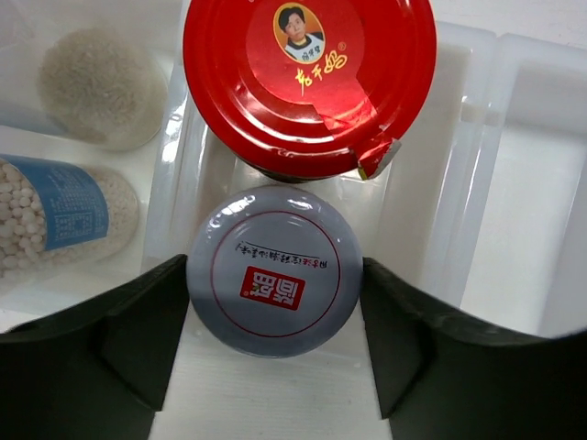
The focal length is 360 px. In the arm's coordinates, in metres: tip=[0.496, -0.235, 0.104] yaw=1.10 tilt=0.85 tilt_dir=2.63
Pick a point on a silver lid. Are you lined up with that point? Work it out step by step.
Silver lid: at (276, 260)
Spot straight below the gripper: (273, 263)
Gap right in the image ~ 0.000 m
Gap up in the image ~ 0.004 m
Image right, in the arm's axes = (cos(yaw), sin(yaw)) = (cos(1.10), sin(1.10)) = (0.454, 0.891)
Image up, in the arm's axes = (-sin(yaw), cos(yaw)) = (-0.891, 0.454)
Move = gap right * image right + gap up * image up = 0.000 * (0.454, 0.891) + 0.004 * (-0.891, 0.454) = (-0.004, 0.002) m
Target = tip + move = (0.496, -0.235) + (-0.004, 0.002) = (0.492, -0.233) m
Length of the move = sqrt((-0.004)**2 + 0.002**2) = 0.004 m
Lined up (within 0.02 m)? 0.004 < 0.02, so yes
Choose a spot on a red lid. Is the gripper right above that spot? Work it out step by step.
Red lid: at (310, 86)
Spot straight below the gripper: (273, 263)
Gap right in the image ~ 0.009 m
Gap up in the image ~ 0.053 m
Image right, in the arm's axes = (cos(yaw), sin(yaw)) = (cos(1.10), sin(1.10)) = (0.454, 0.891)
Image up, in the arm's axes = (-sin(yaw), cos(yaw)) = (-0.891, 0.454)
Move = gap right * image right + gap up * image up = 0.009 * (0.454, 0.891) + 0.053 * (-0.891, 0.454) = (-0.043, 0.032) m
Target = tip + move = (0.496, -0.235) + (-0.043, 0.032) = (0.453, -0.203) m
Length of the move = sqrt((-0.043)**2 + 0.032**2) = 0.054 m
Lined up (within 0.02 m)? 0.054 >= 0.02, so no
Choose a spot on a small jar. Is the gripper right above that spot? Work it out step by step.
Small jar: at (66, 213)
Spot straight below the gripper: (273, 263)
Gap right in the image ~ -0.090 m
Gap up in the image ~ 0.020 m
Image right, in the arm's axes = (cos(yaw), sin(yaw)) = (cos(1.10), sin(1.10)) = (0.454, 0.891)
Image up, in the arm's axes = (-sin(yaw), cos(yaw)) = (-0.891, 0.454)
Move = gap right * image right + gap up * image up = -0.090 * (0.454, 0.891) + 0.020 * (-0.891, 0.454) = (-0.059, -0.071) m
Target = tip + move = (0.496, -0.235) + (-0.059, -0.071) = (0.437, -0.306) m
Length of the move = sqrt((-0.059)**2 + (-0.071)**2) = 0.092 m
Lined up (within 0.02 m)? 0.092 >= 0.02, so no
